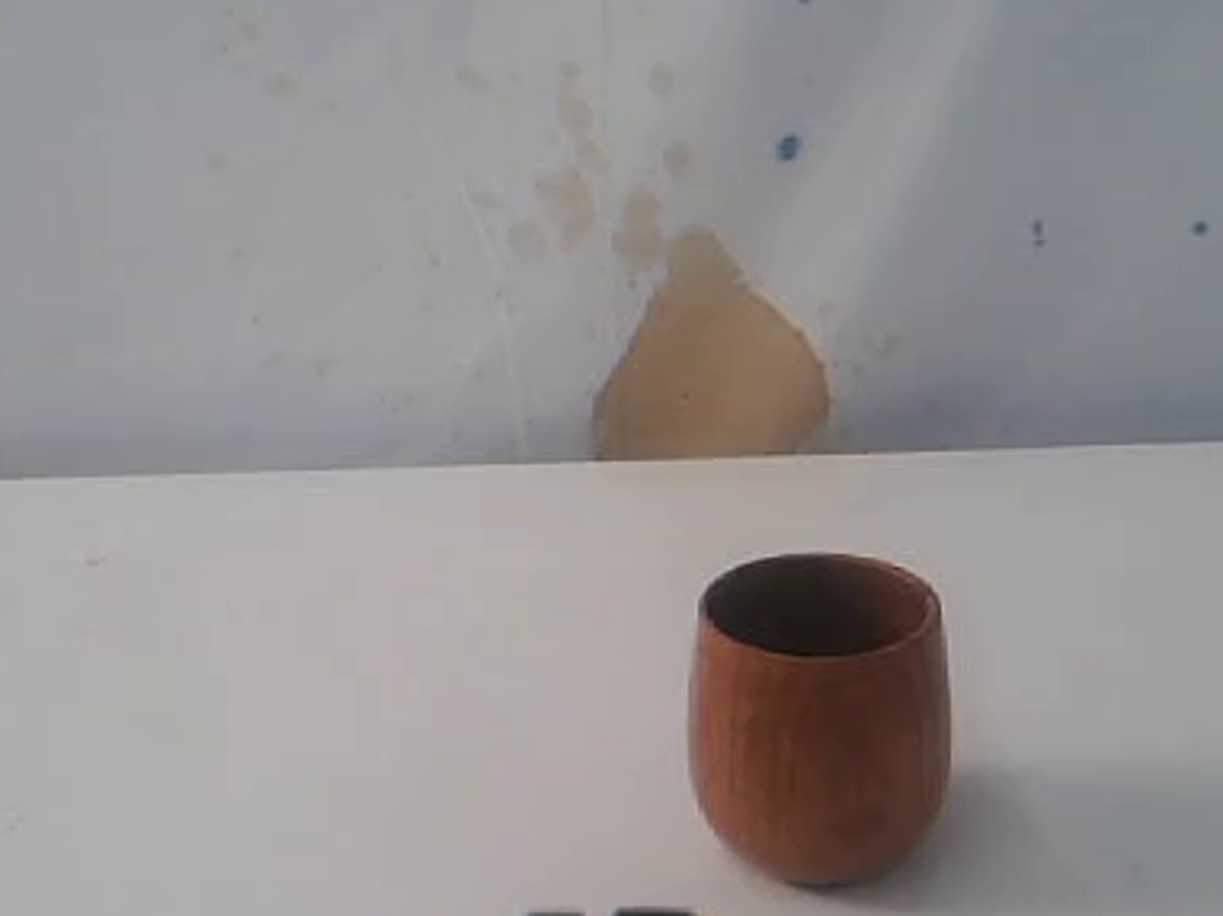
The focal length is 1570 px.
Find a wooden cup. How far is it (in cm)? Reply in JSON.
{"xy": [818, 731], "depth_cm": 40.8}
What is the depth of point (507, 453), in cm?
79.3
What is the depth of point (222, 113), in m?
0.72
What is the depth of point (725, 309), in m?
0.75
